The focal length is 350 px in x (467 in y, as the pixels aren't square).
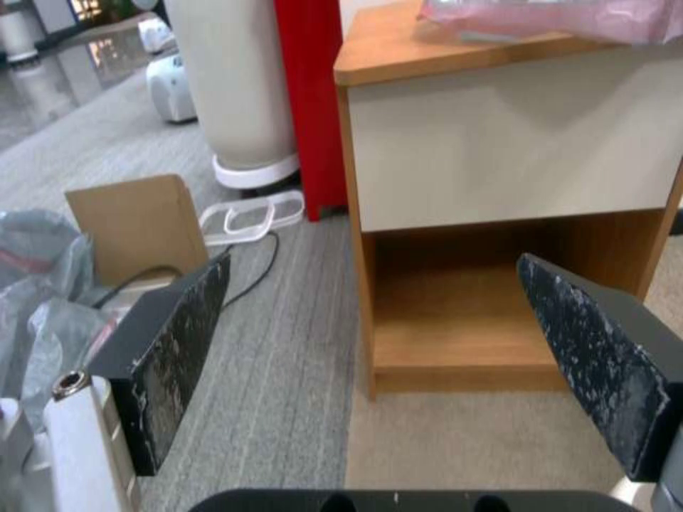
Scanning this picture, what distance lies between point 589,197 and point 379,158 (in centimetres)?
24.9

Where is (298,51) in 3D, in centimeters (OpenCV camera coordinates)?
(-10.4, -37.1, 83.8)

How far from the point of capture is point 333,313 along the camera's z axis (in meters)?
0.784

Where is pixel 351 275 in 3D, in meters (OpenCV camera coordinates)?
(0.025, 0.035, 0.860)

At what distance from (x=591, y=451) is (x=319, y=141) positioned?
754 mm

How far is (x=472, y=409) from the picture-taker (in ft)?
1.924

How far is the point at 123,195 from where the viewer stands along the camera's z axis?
2.810 feet

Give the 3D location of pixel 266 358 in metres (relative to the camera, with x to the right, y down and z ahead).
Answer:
(-0.156, 0.159, 0.725)

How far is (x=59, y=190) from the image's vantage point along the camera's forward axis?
156.6cm

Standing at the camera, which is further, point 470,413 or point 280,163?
point 280,163

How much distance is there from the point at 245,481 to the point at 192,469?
9.9 centimetres

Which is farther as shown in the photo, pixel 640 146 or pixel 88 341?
pixel 88 341

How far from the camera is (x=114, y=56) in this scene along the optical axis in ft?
12.418

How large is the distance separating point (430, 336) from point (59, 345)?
654 mm

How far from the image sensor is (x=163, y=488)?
56.8cm

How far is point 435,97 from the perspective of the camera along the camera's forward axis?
372 mm

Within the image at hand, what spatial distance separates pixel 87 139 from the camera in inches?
79.09

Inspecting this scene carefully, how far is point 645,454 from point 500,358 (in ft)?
1.755

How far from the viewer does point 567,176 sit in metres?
0.396

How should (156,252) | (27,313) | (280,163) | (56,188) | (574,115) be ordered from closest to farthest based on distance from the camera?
(574,115) < (27,313) < (156,252) < (280,163) < (56,188)

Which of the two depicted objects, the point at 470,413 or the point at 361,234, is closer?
the point at 361,234

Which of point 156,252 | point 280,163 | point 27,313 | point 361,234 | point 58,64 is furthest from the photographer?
point 58,64

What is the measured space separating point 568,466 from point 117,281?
3.503 ft
